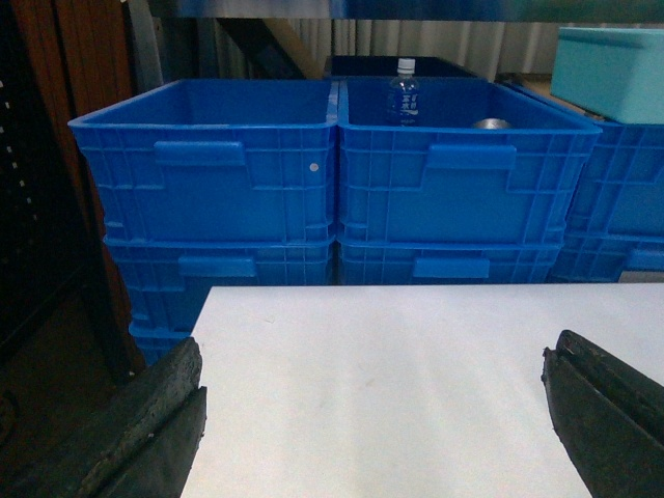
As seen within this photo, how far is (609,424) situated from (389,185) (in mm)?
465

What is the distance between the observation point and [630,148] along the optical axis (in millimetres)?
540

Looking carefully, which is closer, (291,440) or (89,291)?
(291,440)

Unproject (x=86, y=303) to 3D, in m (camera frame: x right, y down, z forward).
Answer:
(-0.653, 0.114, 1.067)

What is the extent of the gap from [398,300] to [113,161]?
1.278ft

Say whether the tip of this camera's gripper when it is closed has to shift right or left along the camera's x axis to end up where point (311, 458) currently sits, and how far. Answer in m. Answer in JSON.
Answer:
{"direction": "left", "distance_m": 0.034}

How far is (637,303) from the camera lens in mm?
544

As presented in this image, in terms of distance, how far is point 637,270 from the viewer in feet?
2.030

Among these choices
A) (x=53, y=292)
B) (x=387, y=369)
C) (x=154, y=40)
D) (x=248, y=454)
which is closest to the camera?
(x=248, y=454)

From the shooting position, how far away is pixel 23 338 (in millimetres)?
811

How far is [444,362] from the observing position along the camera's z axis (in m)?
0.454

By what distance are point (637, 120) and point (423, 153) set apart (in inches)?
10.72

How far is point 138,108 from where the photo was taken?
0.613 meters

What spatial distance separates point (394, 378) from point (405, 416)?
4.9 centimetres

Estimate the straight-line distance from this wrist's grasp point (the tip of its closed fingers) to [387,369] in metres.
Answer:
0.358

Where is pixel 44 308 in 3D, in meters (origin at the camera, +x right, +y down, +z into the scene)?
(-0.621, 0.104, 0.870)

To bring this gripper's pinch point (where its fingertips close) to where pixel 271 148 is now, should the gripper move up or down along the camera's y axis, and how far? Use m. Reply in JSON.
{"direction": "up", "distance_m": 0.153}

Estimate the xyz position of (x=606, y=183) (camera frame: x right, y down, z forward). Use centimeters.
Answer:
(35.8, -10.3, 56.5)

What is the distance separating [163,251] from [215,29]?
811 mm

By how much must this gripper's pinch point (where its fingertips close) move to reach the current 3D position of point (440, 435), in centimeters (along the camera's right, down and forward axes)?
(7.9, 13.5, 27.2)

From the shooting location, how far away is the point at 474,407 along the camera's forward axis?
0.400 metres

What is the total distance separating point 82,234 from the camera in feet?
3.207

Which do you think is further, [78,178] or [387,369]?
[78,178]

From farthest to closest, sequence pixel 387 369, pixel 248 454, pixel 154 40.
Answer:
pixel 154 40 > pixel 387 369 > pixel 248 454

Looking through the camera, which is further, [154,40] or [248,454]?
[154,40]

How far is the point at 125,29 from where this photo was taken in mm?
777

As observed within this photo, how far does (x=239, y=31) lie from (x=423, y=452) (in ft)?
4.100
